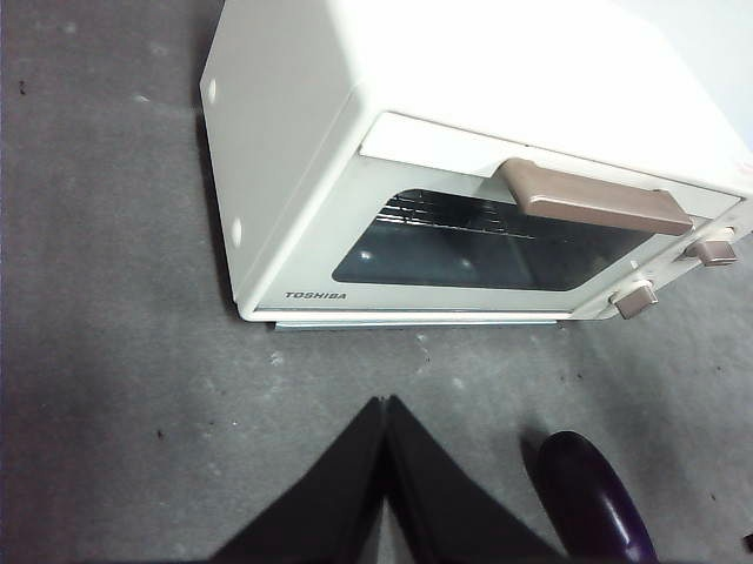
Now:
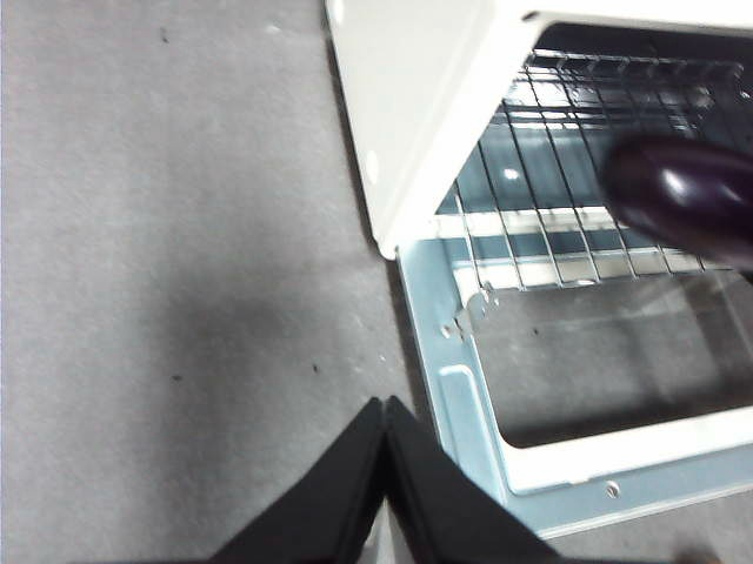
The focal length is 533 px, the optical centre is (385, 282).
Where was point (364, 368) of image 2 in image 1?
[213, 433]
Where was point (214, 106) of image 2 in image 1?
[71, 162]
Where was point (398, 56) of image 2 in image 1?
[267, 137]
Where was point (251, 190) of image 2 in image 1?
[103, 248]
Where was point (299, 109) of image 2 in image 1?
[163, 176]
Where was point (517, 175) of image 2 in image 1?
[371, 256]
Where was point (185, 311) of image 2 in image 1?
[13, 370]
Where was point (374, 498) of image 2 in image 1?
on the gripper
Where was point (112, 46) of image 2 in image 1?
out of view
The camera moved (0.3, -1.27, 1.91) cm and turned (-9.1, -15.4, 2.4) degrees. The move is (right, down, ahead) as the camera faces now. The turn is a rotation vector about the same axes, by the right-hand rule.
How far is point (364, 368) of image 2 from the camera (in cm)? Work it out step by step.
Same point in image 1: (213, 433)
Lens distortion: small
With the camera's turn undone = (213, 433) rotated by (9.1, 15.4, -2.4) degrees = (369, 343)
Shift in y = 343 - 368 = -25 px
Pixels from centre = 343 - 282 = 61 px
Depth = (focal length × move down - pixels from centre × move ahead) / shift = (533 × (-1.27) - 61 × 1.91) / (-25) = (-676.91 - 116.51) / (-25) = -793.42 / (-25) = 31.7 cm
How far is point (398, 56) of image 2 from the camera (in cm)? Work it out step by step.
Same point in image 1: (267, 137)
Lens distortion: small
With the camera's turn undone = (267, 137) rotated by (9.1, 15.4, -2.4) degrees = (402, 48)
Shift in y = 48 - 56 = -8 px, too small to triangulate
Estimated depth ≈ 25.3 cm
